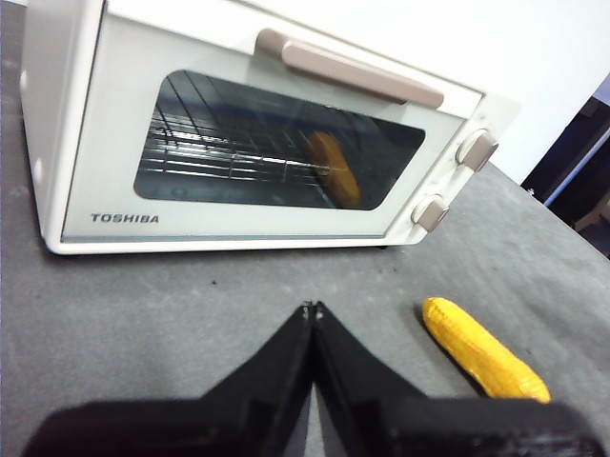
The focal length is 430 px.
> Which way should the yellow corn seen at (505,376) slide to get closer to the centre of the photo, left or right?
left
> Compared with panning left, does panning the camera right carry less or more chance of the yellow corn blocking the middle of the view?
more
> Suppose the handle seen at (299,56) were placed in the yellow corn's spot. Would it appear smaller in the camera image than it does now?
yes
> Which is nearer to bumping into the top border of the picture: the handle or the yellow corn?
the handle
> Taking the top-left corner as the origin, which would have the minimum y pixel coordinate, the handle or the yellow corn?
the handle
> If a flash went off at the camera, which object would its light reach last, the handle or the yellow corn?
the yellow corn
